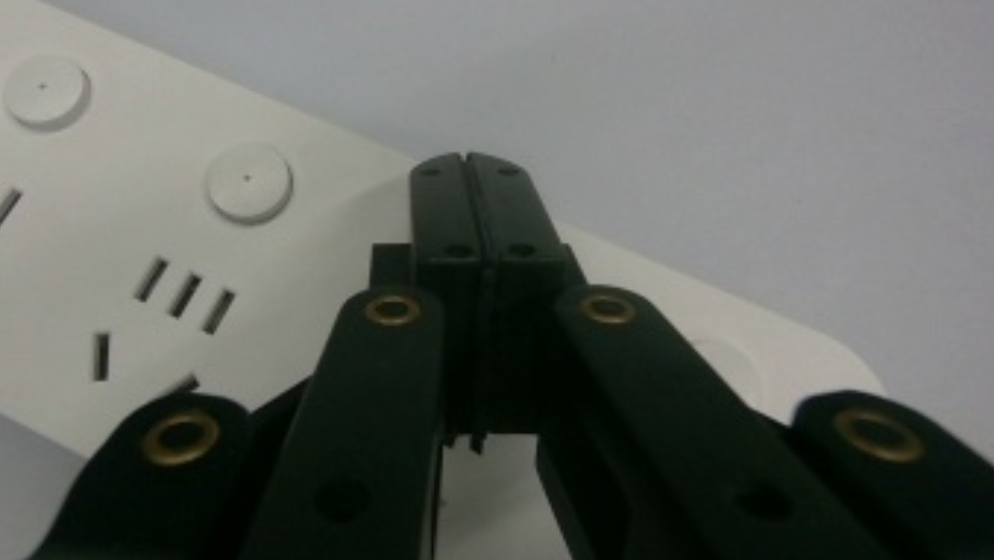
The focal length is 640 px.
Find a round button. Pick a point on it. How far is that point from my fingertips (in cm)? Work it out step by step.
Where the fingertips would meet: at (447, 216), depth ≈ 10.8 cm
Round button: at (45, 86), depth ≈ 11.7 cm
Forward = object depth − fingertip depth = 11.7 − 10.8 = 0.9 cm
Right of the fingertips ≈ -7.4 cm
Down from the fingertips ≈ -2.4 cm
Total distance = √(forward² + right² + down²) = √(0.9² + (-7.4)² + (-2.4)²) = 7.8 cm
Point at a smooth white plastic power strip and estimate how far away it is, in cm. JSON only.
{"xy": [92, 227], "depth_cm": 11.0}
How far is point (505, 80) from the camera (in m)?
0.161
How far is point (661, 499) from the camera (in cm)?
5.4
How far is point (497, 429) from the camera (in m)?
0.087
